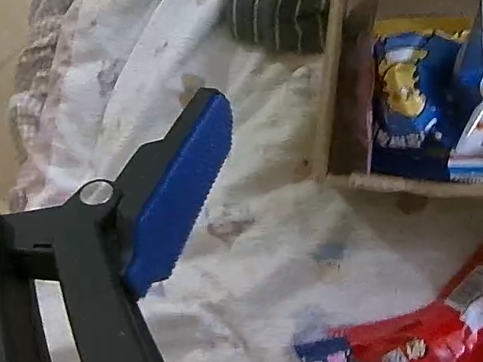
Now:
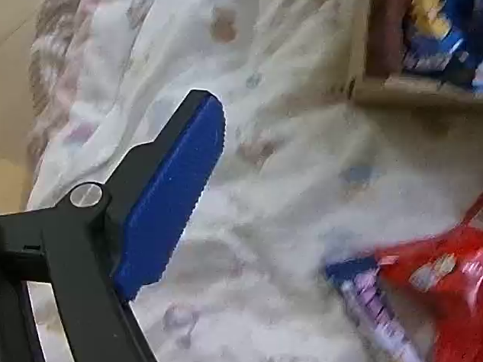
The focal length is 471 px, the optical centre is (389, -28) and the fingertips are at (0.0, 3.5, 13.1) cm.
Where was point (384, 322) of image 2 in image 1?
out of view
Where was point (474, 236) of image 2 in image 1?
[450, 316]
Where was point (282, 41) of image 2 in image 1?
[252, 111]
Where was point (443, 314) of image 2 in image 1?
out of view
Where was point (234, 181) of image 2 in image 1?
[205, 256]
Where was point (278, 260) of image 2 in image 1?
[251, 335]
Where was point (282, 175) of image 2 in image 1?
[253, 253]
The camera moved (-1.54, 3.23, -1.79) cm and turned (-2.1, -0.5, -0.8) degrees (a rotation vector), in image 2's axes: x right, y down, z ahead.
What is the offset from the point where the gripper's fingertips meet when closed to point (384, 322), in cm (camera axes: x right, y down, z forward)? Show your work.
Match in image 1: out of view, so can't triangulate
Depth ≈ 18.9 cm
Right of the camera ≈ -0.3 cm
Down from the camera ≈ 17.6 cm
Offset = (right, down, depth) - fingertips = (-0.3, 17.6, 18.9) - (0.0, 3.5, 13.1) = (-0.3, 14.1, 5.8) cm
Between the fingers? no
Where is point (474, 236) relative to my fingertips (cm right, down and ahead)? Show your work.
Match in image 1: (450, 316)
Lens distortion: too large to triangulate
Depth ≈ 21.6 cm
Right of the camera ≈ 4.5 cm
Down from the camera ≈ 13.9 cm
Offset = (right, down, depth) - fingertips = (4.5, 13.9, 21.6) - (0.0, 3.5, 13.1) = (4.5, 10.4, 8.5) cm
Between the fingers? no
